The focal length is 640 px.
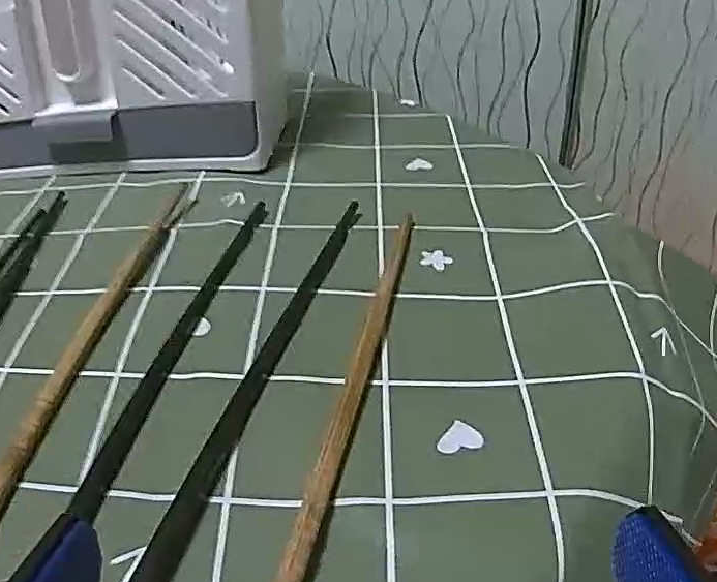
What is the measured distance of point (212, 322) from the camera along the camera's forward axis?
9.52 inches

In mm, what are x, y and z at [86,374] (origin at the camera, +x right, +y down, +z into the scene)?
(-100, 29, 218)

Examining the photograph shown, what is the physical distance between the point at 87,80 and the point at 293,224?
0.151 m

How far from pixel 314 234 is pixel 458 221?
0.070 metres

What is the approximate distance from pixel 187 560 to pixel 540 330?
153mm

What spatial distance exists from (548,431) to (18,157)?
0.335 m

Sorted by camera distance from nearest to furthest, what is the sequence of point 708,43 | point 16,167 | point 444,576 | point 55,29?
point 444,576 < point 55,29 < point 16,167 < point 708,43

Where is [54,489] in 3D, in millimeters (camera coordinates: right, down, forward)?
(-97, 61, 179)

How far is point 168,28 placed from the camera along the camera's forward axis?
0.297m

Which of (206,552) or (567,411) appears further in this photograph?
(567,411)

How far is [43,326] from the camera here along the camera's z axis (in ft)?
0.785

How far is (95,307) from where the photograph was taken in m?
0.239

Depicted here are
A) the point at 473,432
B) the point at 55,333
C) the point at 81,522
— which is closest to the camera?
the point at 81,522

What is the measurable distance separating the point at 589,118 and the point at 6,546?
1.984 feet

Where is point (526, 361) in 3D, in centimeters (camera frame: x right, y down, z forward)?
(6.1, 2.5, 22.5)

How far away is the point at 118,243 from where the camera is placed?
28.8 centimetres

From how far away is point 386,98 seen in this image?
0.446 meters

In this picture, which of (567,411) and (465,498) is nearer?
(465,498)

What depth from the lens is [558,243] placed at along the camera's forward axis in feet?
0.930

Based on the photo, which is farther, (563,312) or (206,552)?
(563,312)

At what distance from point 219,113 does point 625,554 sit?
0.292 metres

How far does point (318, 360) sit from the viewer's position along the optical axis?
0.227 metres

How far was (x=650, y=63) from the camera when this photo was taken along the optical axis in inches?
21.26
